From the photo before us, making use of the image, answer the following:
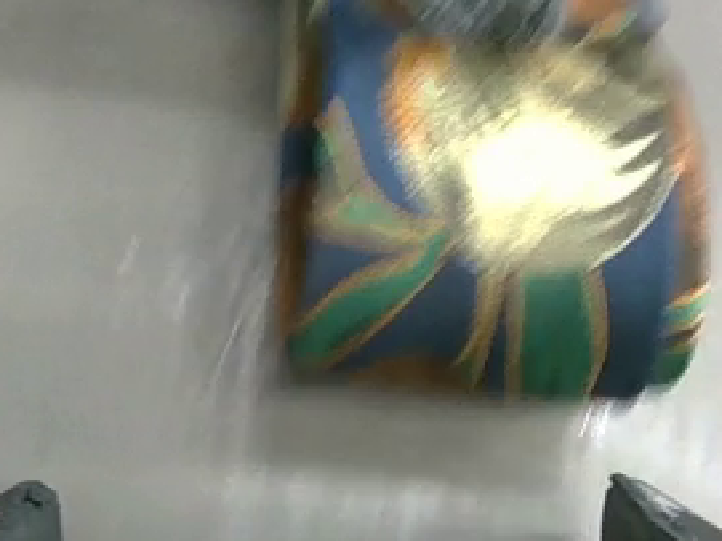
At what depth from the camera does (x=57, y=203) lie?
165mm

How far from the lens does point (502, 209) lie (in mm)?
139

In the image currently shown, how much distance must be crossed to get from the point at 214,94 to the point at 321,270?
0.050m

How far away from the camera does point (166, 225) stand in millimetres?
166

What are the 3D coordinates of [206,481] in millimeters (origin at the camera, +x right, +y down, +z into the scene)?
(-23, 32, 154)

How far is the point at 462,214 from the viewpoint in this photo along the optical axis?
0.138 metres

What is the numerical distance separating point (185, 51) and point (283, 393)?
0.197 feet

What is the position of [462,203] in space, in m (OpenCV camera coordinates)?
(0.013, -0.008, 0.138)

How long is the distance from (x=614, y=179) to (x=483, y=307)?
0.024 metres

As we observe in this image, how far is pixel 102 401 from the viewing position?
0.156 meters

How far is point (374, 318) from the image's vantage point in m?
0.140

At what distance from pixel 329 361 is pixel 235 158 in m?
0.044

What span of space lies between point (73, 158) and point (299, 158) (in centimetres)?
4.2

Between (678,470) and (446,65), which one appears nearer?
(446,65)

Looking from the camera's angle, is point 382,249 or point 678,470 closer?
point 382,249

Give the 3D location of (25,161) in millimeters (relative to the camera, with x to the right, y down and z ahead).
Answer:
(-54, -17, 166)

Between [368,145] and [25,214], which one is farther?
[25,214]

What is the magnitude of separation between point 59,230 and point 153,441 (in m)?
0.037

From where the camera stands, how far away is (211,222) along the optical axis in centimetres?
16.7

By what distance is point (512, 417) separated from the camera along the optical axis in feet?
0.538

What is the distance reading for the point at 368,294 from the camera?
0.139m
